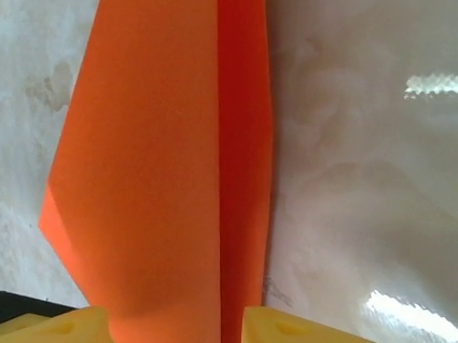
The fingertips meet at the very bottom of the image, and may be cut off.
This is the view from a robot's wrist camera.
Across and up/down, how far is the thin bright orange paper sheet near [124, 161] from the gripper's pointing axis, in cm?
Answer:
1.2 cm left; 3.0 cm up
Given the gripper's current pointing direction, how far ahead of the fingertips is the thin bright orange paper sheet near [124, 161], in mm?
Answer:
23 mm
